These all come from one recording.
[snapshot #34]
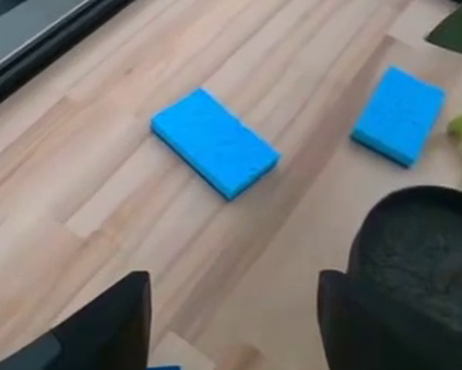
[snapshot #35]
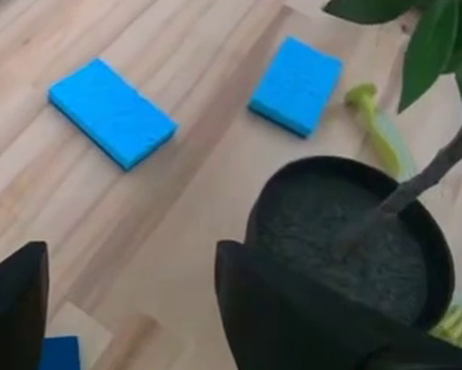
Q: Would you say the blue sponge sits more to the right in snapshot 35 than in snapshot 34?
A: No
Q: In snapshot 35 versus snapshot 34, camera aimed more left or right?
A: Right
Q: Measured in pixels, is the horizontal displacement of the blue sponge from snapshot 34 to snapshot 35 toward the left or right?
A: Left
